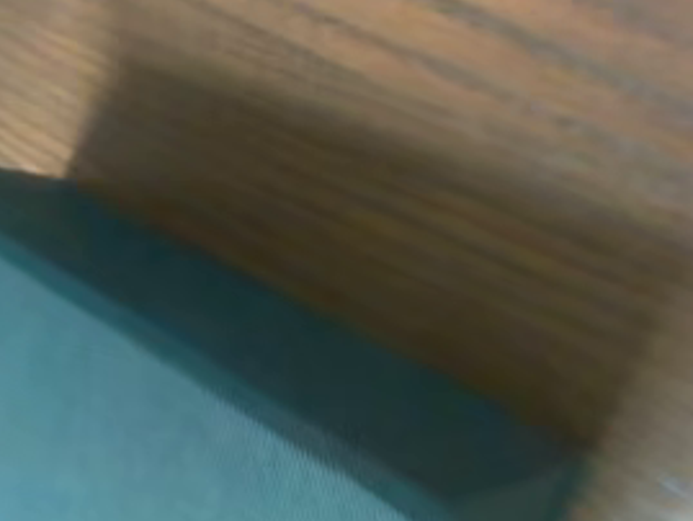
Does the point at (220, 132) sit beyond the 0.61 m mark from the camera? True or false?
Answer:
False.
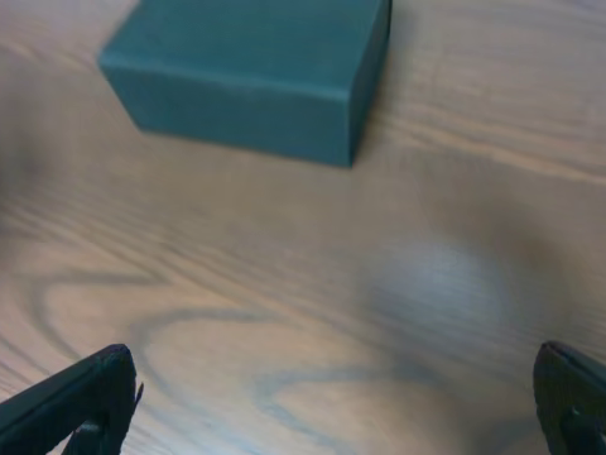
Does the point at (53, 101) sit beyond the 0.7 m mark from the camera? True or false?
Answer:
False.
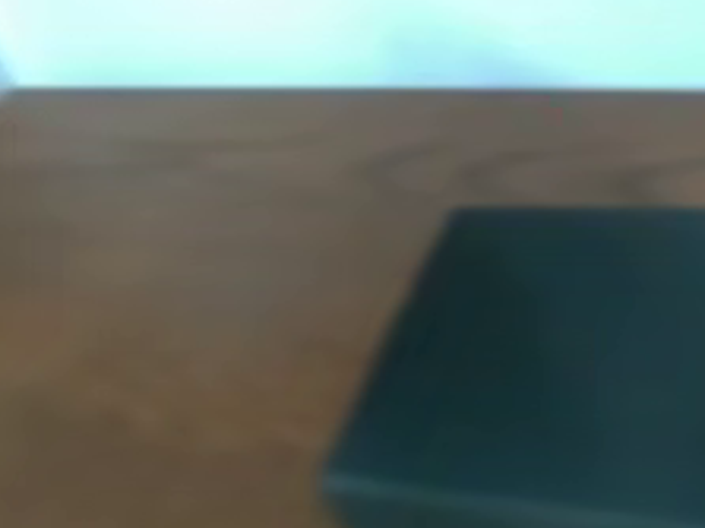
Does the point at (687, 298) sit beyond the 0.7 m mark from the camera? True or false?
Answer:
False.
